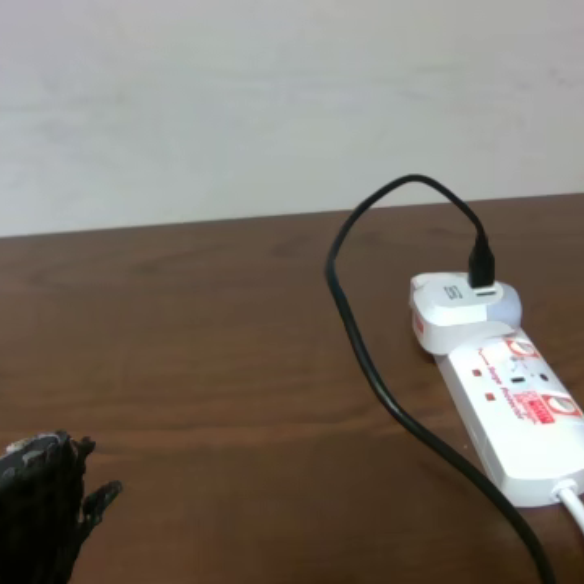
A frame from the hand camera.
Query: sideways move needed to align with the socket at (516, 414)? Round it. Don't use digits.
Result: ten centimetres right
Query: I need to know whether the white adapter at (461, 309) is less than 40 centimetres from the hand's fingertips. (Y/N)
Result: Y
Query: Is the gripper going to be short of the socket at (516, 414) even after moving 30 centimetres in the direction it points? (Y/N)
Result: N
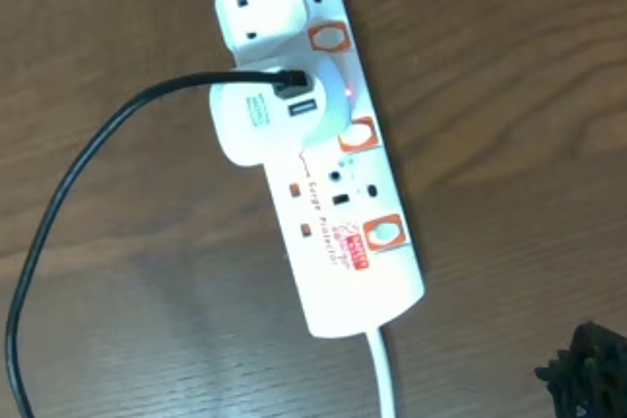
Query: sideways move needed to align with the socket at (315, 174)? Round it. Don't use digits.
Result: five centimetres right
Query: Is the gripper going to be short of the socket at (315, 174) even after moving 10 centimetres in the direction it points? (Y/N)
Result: Y
